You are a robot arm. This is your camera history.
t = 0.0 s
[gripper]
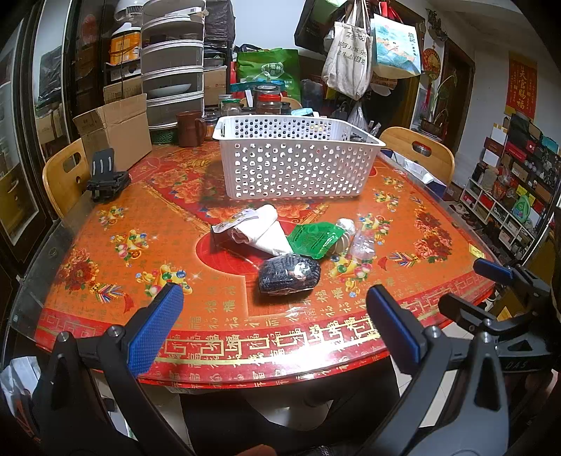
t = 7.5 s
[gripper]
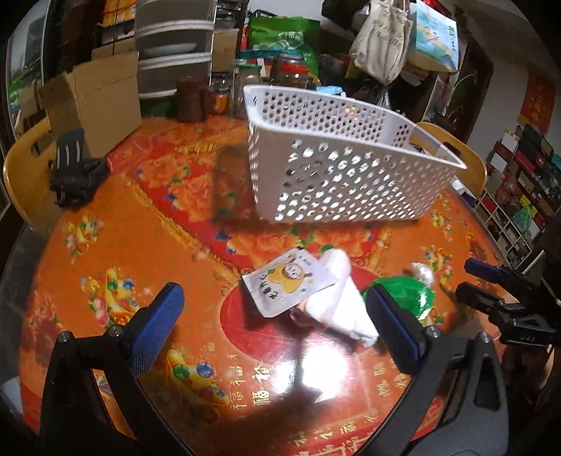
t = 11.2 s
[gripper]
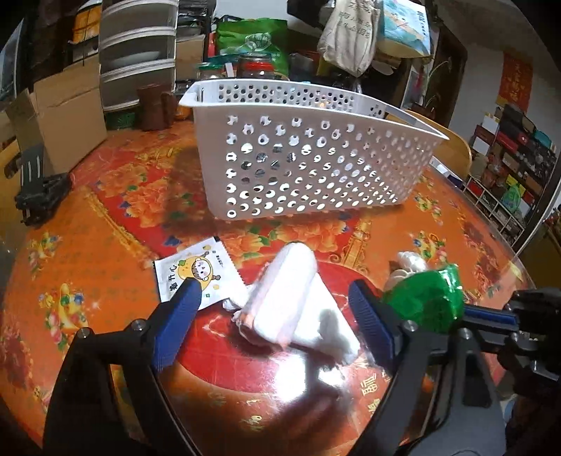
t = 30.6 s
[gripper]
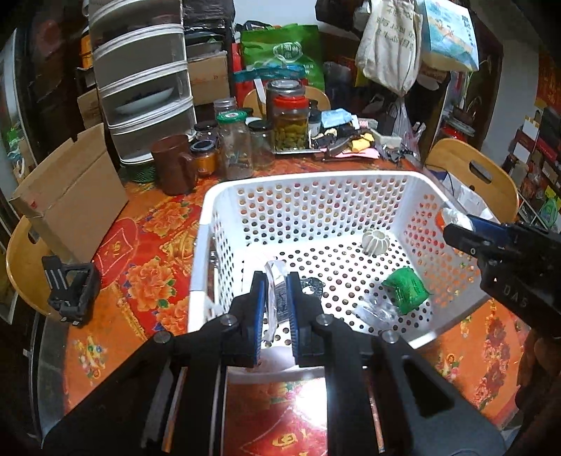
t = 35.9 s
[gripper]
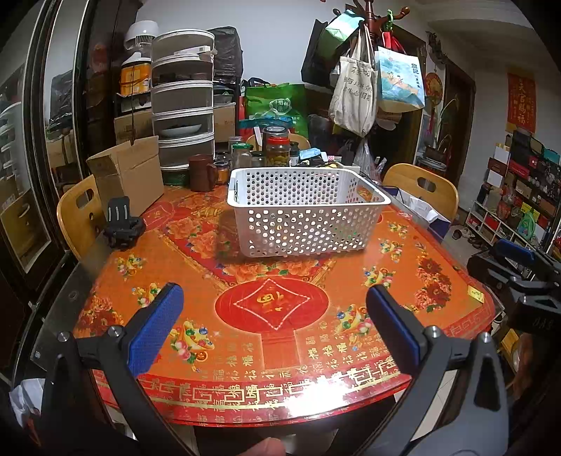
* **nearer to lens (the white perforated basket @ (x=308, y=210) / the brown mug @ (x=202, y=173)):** the white perforated basket
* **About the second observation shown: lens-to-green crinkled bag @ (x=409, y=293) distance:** 16.9 cm
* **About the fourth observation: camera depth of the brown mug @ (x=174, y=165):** 39.1 cm
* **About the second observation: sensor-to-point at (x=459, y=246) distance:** 27.8 cm
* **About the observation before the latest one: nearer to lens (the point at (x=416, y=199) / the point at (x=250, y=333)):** the point at (x=250, y=333)
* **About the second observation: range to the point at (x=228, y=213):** 26.2 cm
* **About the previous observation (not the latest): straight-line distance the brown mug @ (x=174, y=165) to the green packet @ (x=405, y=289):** 45.5 cm
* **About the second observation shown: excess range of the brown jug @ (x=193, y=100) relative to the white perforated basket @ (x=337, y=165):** 23.9 cm
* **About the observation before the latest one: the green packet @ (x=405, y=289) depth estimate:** 24.5 cm
